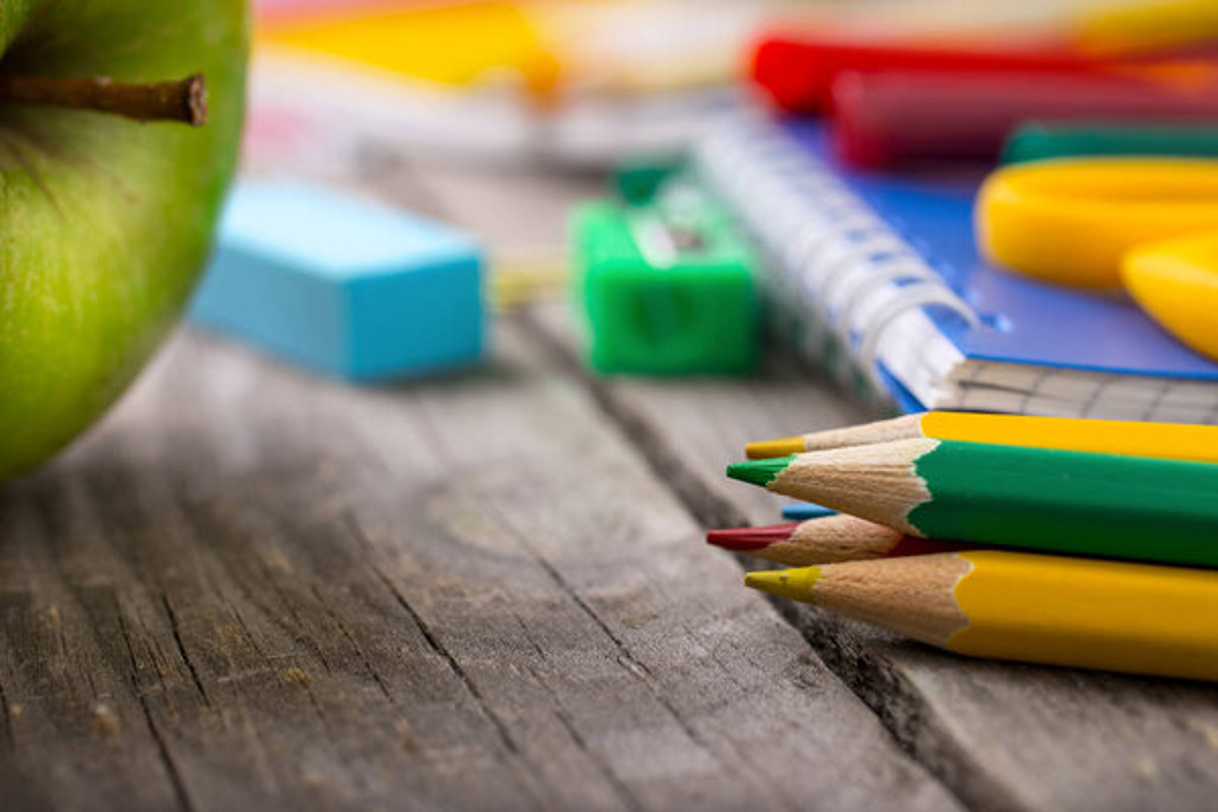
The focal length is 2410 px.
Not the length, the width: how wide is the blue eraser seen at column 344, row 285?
2.6 cm
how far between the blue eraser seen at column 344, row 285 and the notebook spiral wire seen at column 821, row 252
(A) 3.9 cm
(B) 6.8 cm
B
